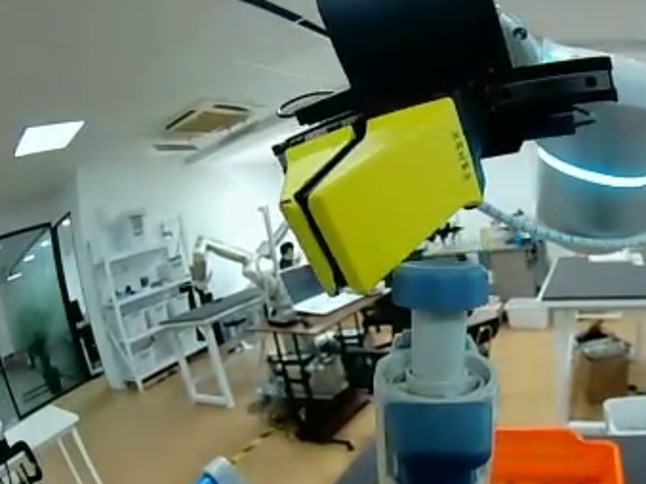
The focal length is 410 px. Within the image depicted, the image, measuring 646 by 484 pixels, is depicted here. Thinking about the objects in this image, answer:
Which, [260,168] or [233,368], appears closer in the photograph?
[233,368]

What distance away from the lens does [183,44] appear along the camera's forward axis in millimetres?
2456

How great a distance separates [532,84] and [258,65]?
11.157 ft

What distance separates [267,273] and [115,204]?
2875 mm

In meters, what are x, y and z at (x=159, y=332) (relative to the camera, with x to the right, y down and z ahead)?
(-1.973, 0.935, 4.438)

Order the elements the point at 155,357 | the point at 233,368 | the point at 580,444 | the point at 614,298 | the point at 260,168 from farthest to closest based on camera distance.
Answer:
the point at 260,168 → the point at 155,357 → the point at 233,368 → the point at 614,298 → the point at 580,444

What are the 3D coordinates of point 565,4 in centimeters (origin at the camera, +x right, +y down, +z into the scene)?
(151.1, -184.4, 217.9)

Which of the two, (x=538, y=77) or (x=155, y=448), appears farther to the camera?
(x=155, y=448)

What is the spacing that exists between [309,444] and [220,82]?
296.0cm

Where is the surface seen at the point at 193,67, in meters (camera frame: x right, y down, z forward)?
(-1.072, -1.392, 2.875)

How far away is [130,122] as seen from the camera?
358.3 cm

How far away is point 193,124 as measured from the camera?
4.11m

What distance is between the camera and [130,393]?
392.0 cm

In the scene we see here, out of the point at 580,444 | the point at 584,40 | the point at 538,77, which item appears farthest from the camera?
the point at 584,40

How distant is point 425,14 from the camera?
0.465ft

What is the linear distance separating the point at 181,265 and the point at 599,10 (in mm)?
5080

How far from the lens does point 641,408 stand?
1.23m

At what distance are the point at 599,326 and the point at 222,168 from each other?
5324 millimetres

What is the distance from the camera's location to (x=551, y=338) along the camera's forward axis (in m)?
2.97

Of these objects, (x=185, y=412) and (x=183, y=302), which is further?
(x=183, y=302)

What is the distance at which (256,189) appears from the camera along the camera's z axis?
6.44 meters

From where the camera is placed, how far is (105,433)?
2971mm

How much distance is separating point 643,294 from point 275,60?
3.03 metres
